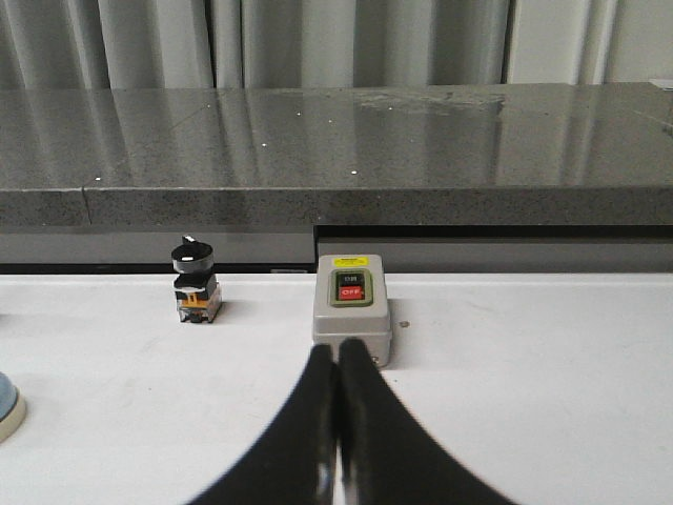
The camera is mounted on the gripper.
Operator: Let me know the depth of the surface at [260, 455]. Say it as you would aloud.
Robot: seven centimetres
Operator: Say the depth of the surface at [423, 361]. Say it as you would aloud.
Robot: forty-one centimetres
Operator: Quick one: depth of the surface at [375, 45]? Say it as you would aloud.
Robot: one hundred eight centimetres
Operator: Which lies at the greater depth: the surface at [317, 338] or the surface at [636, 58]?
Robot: the surface at [636, 58]
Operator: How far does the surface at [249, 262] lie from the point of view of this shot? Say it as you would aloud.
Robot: fifty-five centimetres
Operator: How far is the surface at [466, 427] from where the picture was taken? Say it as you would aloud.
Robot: thirty-four centimetres
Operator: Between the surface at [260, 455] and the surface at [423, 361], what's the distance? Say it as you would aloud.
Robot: thirty-five centimetres
